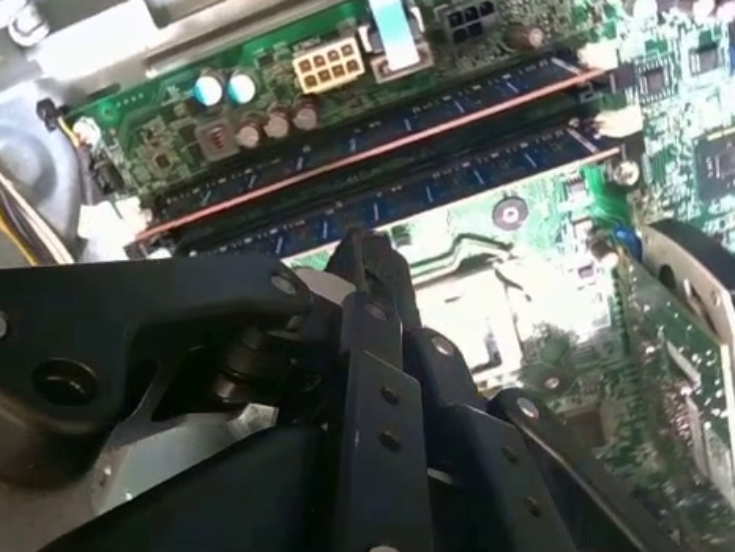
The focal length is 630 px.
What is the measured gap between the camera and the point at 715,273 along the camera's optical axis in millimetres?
160

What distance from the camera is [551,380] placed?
0.246 metres

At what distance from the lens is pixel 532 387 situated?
0.246 m

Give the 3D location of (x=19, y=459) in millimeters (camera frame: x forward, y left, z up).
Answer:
(63, 36, -19)

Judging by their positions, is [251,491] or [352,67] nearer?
[251,491]

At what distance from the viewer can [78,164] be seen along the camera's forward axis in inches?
8.24

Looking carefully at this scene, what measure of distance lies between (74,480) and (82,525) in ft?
0.035

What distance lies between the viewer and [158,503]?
2.52 inches

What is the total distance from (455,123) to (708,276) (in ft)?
0.248

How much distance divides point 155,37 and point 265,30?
3.5 centimetres

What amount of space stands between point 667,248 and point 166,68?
0.518ft

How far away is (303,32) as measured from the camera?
0.182 metres

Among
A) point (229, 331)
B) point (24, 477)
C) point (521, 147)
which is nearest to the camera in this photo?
point (24, 477)

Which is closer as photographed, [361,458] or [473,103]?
[361,458]

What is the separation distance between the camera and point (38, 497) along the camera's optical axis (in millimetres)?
65

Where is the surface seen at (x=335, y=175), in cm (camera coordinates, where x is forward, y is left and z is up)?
(19.3, 1.0, 3.1)

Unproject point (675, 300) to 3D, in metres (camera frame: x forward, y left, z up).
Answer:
(0.177, -0.087, -0.007)

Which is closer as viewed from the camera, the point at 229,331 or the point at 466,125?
the point at 229,331

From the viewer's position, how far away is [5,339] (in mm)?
68

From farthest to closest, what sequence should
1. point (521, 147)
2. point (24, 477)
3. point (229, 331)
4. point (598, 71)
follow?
point (521, 147) → point (598, 71) → point (229, 331) → point (24, 477)

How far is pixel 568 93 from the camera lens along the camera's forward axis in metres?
0.187

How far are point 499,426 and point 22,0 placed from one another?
0.172m

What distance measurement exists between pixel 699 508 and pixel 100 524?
0.223 meters
